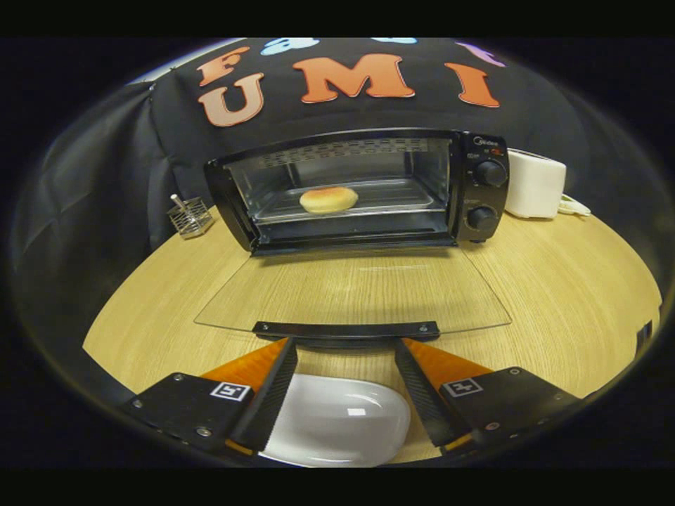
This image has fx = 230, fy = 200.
<question>Hey, which is nearer the camera, the door handle at (346, 328) or the bun at (328, 199)?</question>
<answer>the door handle</answer>
<question>dist the bun at (328, 199) to the door handle at (346, 328)? [cm] No need to be exact. Don't use digits.</question>
<answer>seventeen centimetres</answer>
<question>At what distance from the camera does the surface at (239, 114) appear? [cm] No need to be exact. Don't use digits.</question>
<answer>sixty-three centimetres</answer>
<question>Estimate depth: the surface at (447, 197). [cm] No need to be exact. Don't use digits.</question>
<answer>twenty-five centimetres</answer>
<question>Would you say the surface at (484, 248) or the surface at (458, 303) is farther from the camera?</question>
<answer>the surface at (484, 248)</answer>
<question>Can you estimate how far the surface at (239, 114) is from the surface at (458, 303)? [cm] No need to be exact. Don't use digits.</question>
<answer>ninety centimetres</answer>
<question>From the camera, how far is the surface at (228, 306)? [cm] No need to be exact. Don't use digits.</question>
<answer>twenty-nine centimetres</answer>
<question>Compute the depth of the surface at (390, 178) in camera coordinates. [cm] No need to be exact. Don't use digits.</question>
<answer>forty-four centimetres</answer>
